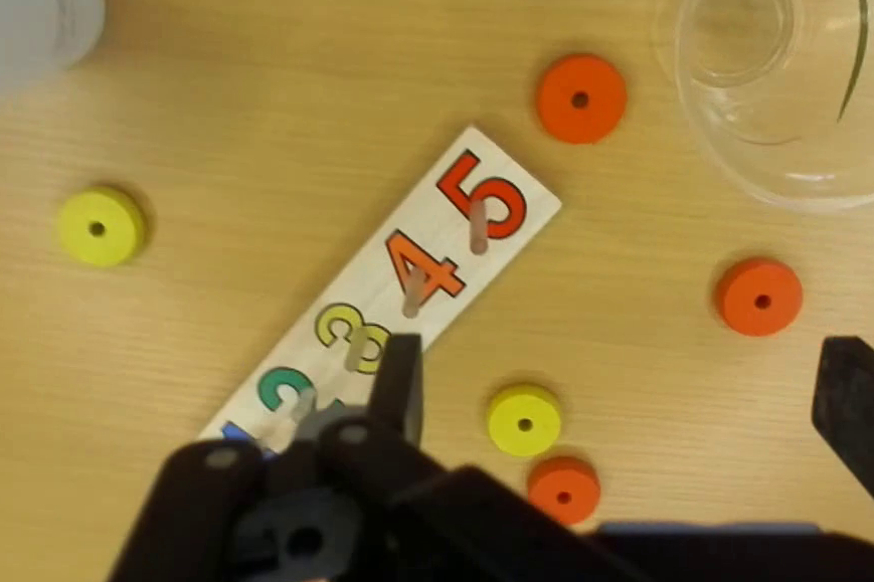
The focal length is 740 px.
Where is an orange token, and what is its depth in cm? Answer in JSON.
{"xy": [567, 487], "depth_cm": 37.2}
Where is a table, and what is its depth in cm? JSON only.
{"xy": [270, 95], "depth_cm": 31.9}
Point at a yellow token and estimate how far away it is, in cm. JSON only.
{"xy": [523, 421], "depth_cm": 36.5}
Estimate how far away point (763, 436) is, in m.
0.371
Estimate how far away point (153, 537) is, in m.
0.091
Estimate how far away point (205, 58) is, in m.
0.314
